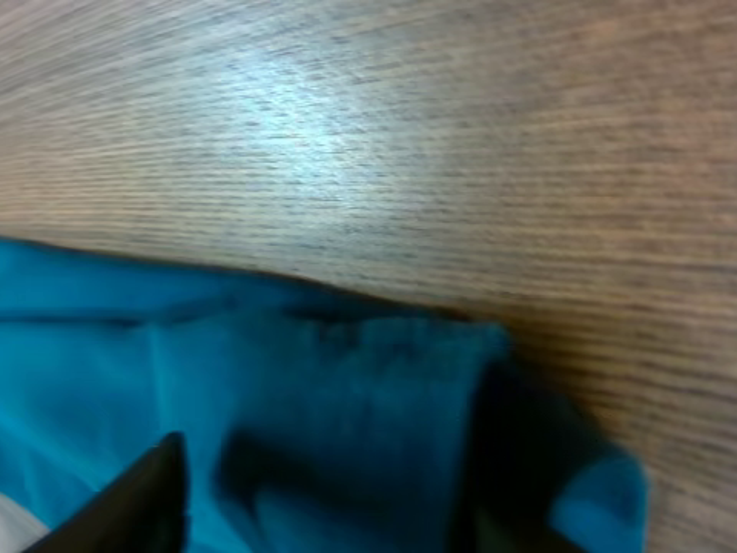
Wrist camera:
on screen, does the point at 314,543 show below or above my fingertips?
In the photo, the point at 314,543 is below the fingertips.
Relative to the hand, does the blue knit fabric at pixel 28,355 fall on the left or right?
My answer: left.
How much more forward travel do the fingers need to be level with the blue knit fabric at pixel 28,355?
Looks like 0.102 meters.
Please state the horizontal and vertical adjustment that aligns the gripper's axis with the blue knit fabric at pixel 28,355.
It's 0.120 meters to the left and 0.045 meters down in the gripper's frame.
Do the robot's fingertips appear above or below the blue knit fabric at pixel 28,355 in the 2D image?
In the 2D image, the robot's fingertips are below the blue knit fabric at pixel 28,355.
